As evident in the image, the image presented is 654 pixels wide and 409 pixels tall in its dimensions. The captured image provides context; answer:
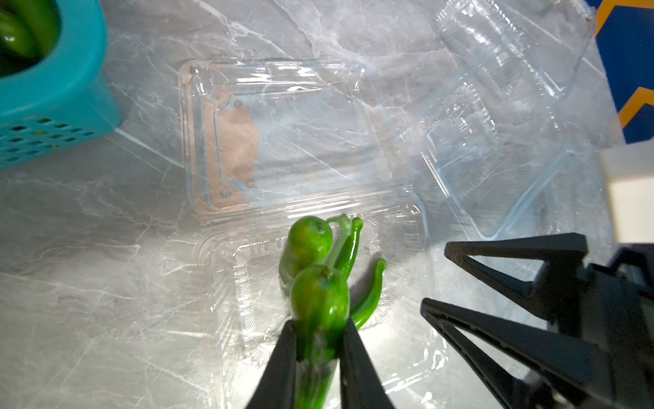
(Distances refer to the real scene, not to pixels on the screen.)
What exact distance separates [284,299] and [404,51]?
0.926 feet

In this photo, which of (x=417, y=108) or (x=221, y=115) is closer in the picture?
(x=221, y=115)

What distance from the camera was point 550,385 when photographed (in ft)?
0.37

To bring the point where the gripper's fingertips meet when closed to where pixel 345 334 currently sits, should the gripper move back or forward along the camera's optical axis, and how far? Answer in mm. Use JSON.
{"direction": "back", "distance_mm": 18}

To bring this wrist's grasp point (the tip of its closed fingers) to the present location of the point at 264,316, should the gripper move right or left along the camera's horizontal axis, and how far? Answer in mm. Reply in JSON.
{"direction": "left", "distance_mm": 49}

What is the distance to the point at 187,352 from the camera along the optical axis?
0.18 meters

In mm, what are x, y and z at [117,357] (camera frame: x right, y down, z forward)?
(-148, 107, 167)

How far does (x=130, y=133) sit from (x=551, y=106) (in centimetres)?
51.3

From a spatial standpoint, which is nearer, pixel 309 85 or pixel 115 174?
pixel 115 174

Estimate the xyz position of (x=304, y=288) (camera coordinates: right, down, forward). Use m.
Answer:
(-0.006, 0.030, 0.084)

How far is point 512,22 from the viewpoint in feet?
1.05

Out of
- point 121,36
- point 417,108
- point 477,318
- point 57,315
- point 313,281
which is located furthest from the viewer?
point 417,108

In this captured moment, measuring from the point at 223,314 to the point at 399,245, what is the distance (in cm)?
17.7

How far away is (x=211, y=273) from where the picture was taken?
0.19 m

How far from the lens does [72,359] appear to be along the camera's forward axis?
16.0 cm

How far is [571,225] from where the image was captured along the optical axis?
1.057 ft

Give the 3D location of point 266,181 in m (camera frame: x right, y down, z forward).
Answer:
(-0.049, -0.016, 0.207)

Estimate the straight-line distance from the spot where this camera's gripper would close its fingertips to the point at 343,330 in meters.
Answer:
0.02

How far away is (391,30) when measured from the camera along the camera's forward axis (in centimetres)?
26.1

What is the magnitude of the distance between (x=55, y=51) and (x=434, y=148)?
11.53 inches

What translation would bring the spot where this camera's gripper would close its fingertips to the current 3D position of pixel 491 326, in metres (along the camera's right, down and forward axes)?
(0.099, 0.017, 0.036)

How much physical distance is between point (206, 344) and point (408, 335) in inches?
7.52

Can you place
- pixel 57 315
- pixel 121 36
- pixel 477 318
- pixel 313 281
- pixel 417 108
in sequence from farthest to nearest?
pixel 417 108
pixel 121 36
pixel 57 315
pixel 477 318
pixel 313 281

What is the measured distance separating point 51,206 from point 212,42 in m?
0.17

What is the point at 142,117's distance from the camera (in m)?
0.18

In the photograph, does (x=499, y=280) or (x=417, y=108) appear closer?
(x=499, y=280)

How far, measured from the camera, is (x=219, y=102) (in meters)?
0.20
